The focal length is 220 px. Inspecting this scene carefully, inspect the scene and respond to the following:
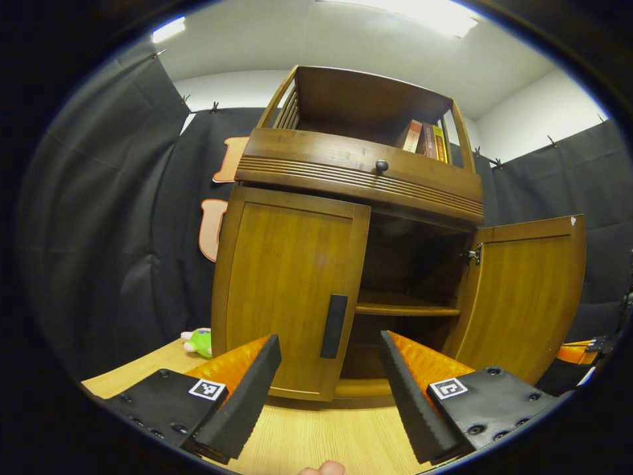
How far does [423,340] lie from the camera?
0.516 metres

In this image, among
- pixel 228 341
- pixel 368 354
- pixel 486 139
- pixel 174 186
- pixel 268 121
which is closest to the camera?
pixel 228 341

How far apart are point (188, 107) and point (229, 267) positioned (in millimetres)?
1353

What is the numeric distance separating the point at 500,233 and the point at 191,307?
1.262m

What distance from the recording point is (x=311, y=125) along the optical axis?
2.727 feet

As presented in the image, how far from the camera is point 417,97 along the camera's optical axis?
1.796 feet

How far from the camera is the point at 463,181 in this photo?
393 mm

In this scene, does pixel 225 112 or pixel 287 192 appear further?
pixel 225 112

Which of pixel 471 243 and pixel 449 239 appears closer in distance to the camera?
pixel 471 243

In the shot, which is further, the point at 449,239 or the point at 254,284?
the point at 449,239

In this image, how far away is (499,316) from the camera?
0.827 ft

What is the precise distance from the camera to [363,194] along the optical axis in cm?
38.1

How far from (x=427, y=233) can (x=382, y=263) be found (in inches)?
10.08

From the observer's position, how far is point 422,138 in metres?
0.569

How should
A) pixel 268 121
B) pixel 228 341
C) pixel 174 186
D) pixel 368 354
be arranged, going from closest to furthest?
1. pixel 228 341
2. pixel 268 121
3. pixel 368 354
4. pixel 174 186

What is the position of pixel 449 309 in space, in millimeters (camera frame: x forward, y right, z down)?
(393, 306, 190)

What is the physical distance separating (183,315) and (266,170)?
3.235ft

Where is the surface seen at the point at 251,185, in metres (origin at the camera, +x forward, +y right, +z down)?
(0.393, -0.129, -0.116)

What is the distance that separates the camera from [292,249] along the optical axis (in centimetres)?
38.2

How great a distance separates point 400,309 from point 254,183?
16.55 inches

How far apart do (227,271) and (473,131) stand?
77.44 inches

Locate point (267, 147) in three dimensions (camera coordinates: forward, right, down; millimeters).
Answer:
(394, -104, -212)

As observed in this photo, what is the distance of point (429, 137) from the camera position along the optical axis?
561 mm
